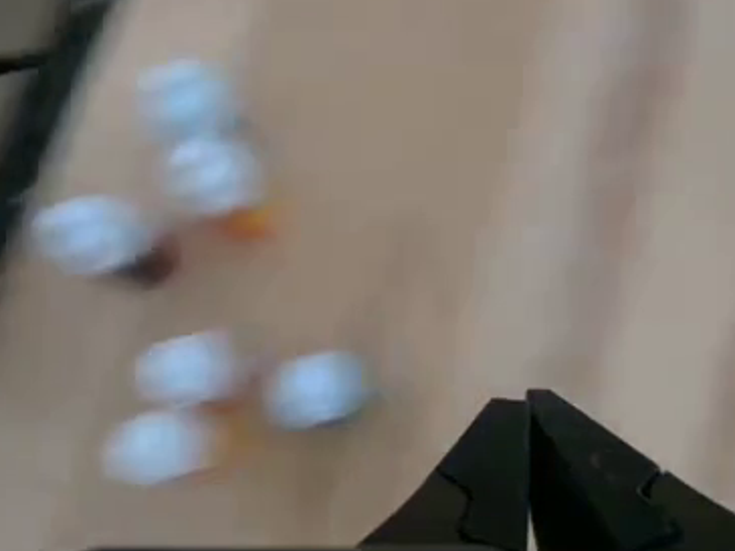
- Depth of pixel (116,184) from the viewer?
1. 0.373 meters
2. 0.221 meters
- 2
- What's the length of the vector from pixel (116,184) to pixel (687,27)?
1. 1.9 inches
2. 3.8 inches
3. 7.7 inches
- 3
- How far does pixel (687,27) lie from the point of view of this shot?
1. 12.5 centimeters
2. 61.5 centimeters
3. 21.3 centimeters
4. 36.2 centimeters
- 3
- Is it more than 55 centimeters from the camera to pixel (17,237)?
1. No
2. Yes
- 1
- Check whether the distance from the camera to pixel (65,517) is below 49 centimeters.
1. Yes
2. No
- 1
